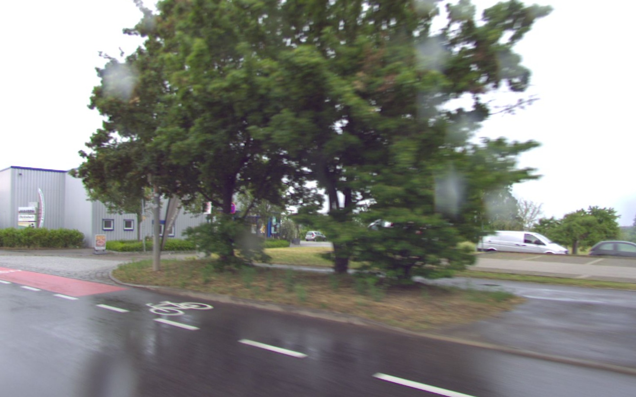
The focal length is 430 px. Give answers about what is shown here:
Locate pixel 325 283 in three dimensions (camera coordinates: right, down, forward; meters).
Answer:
(0.16, 1.70, 8.75)

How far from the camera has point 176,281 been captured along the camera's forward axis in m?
9.36

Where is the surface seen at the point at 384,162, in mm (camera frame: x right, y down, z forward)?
(1332, -694, 8719)

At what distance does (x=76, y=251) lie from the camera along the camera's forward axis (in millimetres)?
26530

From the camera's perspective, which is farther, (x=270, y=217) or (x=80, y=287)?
(x=270, y=217)

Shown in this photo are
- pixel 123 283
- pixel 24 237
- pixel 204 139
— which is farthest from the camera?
pixel 24 237

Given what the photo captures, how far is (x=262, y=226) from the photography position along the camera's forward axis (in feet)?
40.6

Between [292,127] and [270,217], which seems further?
[270,217]

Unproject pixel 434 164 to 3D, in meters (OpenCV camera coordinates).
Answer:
(1.93, -0.55, 7.31)

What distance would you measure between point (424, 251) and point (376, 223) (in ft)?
5.03

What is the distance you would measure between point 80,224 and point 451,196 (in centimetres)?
3114

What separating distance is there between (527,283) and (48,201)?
3482 centimetres

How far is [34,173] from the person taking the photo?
106ft

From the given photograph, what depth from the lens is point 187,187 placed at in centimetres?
1327

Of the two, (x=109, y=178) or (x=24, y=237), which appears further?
(x=24, y=237)

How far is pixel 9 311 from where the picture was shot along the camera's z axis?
3058 cm

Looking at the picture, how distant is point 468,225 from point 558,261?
1487 centimetres

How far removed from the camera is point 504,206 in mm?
7764

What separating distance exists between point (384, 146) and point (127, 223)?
2844cm

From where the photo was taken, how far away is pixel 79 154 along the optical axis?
11.3 m

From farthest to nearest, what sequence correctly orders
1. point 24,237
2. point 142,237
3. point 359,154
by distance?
point 142,237 → point 24,237 → point 359,154

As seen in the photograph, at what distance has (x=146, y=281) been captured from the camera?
1001 cm

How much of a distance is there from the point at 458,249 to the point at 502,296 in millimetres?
1267
